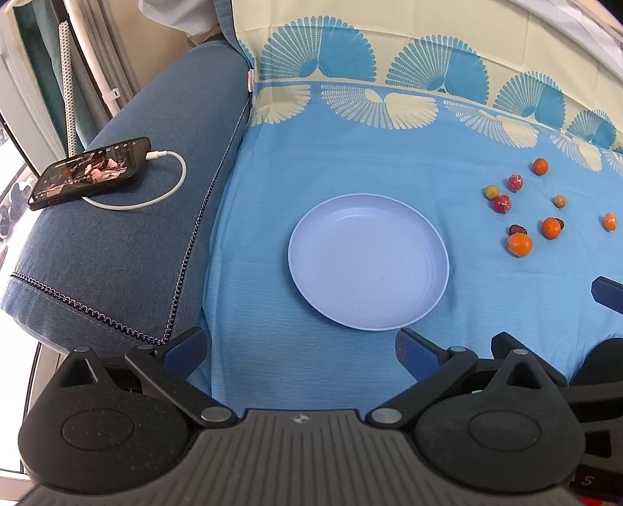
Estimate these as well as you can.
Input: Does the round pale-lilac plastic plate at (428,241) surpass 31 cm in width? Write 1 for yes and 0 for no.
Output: 0
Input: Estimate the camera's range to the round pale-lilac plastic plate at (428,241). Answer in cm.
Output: Roughly 34.9 cm.
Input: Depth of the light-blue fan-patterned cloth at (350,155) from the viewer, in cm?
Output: Roughly 47.5 cm.
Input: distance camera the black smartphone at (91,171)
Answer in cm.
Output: Roughly 23.7 cm.
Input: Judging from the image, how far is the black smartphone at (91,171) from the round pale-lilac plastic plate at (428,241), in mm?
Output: Roughly 409 mm.
